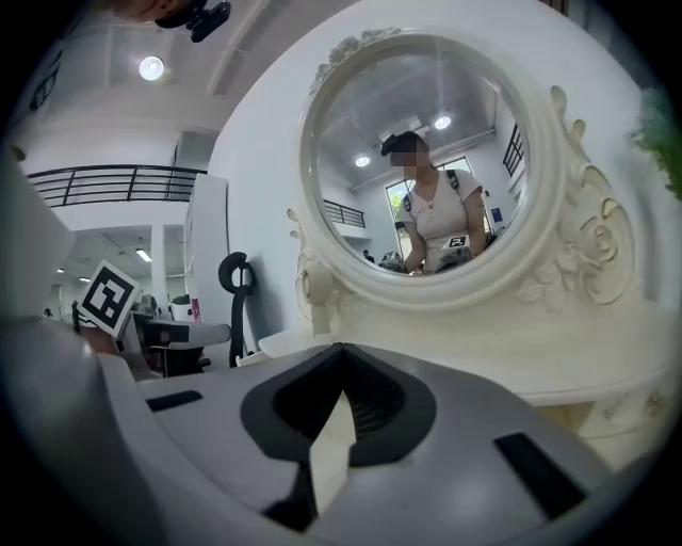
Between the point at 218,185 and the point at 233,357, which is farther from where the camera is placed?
the point at 218,185

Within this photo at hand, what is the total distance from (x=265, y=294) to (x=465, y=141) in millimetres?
784

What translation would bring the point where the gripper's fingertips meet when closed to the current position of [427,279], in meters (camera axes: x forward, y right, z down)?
(0.113, 0.129, -0.037)

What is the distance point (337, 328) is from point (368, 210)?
26.8 centimetres

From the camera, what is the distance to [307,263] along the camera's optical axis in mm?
396

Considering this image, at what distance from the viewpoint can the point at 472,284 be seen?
176mm

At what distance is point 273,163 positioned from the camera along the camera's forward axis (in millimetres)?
541

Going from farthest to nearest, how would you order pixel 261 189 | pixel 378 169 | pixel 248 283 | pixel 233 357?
1. pixel 248 283
2. pixel 261 189
3. pixel 233 357
4. pixel 378 169

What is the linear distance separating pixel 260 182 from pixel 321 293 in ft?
2.137

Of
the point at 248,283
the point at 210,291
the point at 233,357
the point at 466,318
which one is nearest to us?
the point at 466,318

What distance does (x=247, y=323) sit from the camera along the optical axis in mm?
847

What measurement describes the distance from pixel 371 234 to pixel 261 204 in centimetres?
55.6

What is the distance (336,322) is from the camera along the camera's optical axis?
354 mm

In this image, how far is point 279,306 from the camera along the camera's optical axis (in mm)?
581

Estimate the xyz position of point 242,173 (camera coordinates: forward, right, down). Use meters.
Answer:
(0.819, -0.632, -0.595)

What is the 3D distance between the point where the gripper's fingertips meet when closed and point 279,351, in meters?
0.236

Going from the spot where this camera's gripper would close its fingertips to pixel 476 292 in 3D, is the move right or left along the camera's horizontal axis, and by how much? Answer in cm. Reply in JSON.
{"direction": "right", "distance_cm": 17.8}

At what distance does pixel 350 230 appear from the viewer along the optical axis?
344 millimetres

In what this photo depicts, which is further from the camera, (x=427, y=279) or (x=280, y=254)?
(x=280, y=254)

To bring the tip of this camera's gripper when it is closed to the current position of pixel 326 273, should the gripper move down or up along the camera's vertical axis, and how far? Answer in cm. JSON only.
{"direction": "up", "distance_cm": 4.4}

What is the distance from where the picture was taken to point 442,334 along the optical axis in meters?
0.213

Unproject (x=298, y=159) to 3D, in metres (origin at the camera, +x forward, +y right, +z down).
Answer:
(0.368, -0.118, -0.288)

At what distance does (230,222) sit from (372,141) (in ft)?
3.657

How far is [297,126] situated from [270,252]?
1.458 ft

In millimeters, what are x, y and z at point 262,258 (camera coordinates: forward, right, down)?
(646, -348, -44)

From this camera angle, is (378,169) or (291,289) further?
(291,289)

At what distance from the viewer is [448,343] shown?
0.207 meters
